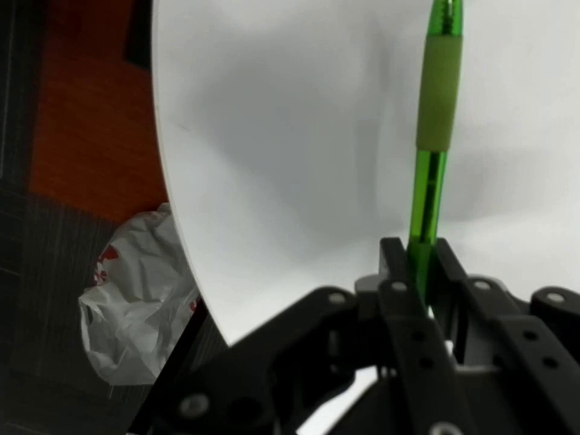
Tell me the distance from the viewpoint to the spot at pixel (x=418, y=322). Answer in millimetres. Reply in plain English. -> The spot at pixel (x=418, y=322) lies at roughly 100 mm from the camera.
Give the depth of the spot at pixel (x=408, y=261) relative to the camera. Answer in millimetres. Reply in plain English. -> In this image, the depth of the spot at pixel (x=408, y=261) is roughly 158 mm.
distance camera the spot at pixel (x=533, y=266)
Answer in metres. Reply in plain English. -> From where the picture was taken, the spot at pixel (x=533, y=266) is about 0.213 m away.
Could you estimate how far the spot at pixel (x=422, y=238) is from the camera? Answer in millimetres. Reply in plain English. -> The camera is separated from the spot at pixel (x=422, y=238) by 154 mm.
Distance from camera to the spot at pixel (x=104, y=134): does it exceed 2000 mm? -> No
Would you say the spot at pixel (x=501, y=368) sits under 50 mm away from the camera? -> No
